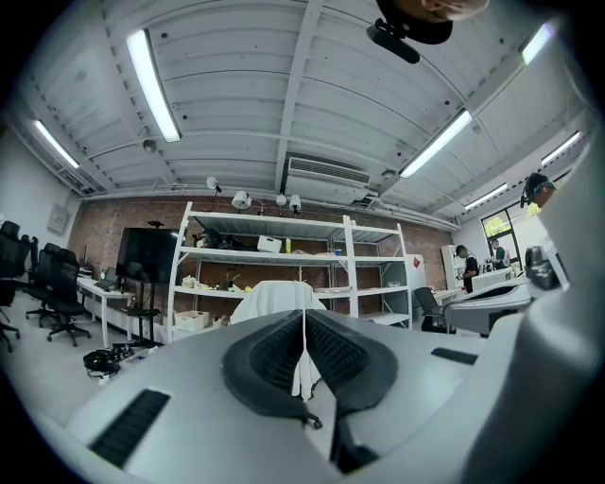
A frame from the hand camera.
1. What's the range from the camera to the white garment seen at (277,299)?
~70.2 centimeters.
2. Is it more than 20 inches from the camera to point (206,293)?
Yep.
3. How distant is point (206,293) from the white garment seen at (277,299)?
~93.8 centimeters.
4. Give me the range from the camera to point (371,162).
~192.6 centimeters.
